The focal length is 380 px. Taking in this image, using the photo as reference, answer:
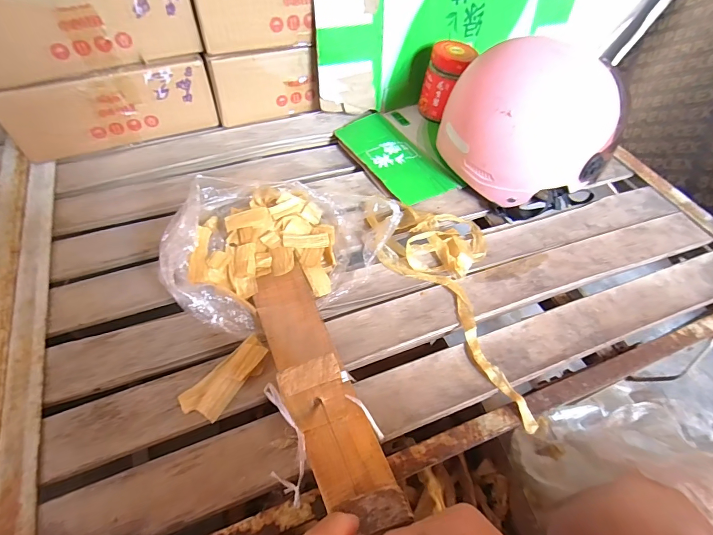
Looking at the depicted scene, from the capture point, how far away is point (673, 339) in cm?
43.7

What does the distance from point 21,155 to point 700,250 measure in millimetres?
1006

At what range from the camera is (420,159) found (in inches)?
23.00

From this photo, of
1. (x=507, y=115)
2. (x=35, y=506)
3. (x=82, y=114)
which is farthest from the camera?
(x=82, y=114)

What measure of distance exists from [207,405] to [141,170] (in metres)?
0.38

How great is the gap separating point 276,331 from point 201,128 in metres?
0.40

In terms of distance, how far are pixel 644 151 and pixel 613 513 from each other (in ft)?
4.11

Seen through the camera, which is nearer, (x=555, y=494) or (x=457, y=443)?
(x=457, y=443)

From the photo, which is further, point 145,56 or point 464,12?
point 464,12

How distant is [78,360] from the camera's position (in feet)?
1.25

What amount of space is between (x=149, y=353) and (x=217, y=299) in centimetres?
8.8

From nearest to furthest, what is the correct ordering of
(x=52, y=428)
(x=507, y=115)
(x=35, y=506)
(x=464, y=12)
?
(x=35, y=506) < (x=52, y=428) < (x=507, y=115) < (x=464, y=12)

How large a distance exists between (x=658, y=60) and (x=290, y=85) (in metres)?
1.24

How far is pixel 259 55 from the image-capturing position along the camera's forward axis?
547 millimetres

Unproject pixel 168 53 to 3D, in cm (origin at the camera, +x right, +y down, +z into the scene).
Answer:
(-25.3, -28.7, 51.4)

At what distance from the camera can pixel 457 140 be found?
0.52 metres

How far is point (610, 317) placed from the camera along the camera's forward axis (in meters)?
0.45

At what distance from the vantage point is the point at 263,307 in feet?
1.32

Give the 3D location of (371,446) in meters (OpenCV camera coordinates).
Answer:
(0.013, 0.152, 0.326)

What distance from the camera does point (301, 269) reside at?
1.394 feet

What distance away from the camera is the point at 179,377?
1.250 feet

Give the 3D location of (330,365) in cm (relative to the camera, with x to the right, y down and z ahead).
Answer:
(-1.8, 6.7, 25.9)

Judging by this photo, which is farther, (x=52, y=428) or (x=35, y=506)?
(x=52, y=428)
